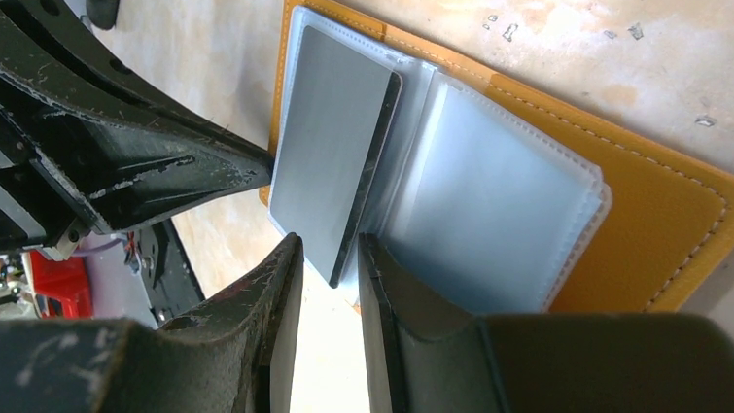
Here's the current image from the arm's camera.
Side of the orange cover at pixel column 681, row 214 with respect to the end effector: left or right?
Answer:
right
